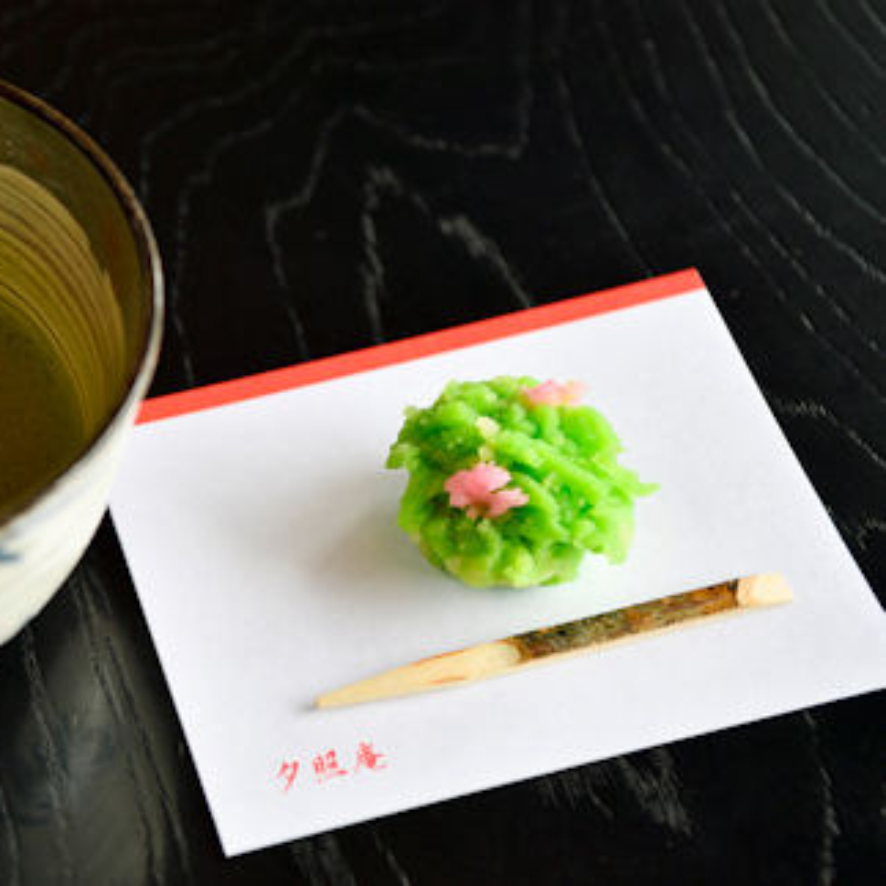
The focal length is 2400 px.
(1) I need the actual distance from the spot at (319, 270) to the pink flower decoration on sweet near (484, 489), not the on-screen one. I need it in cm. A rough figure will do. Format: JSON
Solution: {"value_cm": 9}
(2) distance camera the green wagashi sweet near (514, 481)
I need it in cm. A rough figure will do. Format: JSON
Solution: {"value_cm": 43}
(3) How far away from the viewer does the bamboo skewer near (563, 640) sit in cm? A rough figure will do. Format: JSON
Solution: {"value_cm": 44}
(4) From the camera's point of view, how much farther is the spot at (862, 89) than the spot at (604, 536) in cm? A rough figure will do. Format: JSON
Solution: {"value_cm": 10}
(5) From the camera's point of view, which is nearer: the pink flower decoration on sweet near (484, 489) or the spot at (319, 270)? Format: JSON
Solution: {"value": "pink flower decoration on sweet near (484, 489)"}
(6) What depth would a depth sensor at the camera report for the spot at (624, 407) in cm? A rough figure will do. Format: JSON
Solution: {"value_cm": 47}
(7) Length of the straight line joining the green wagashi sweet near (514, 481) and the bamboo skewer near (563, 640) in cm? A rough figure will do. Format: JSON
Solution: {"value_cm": 3}
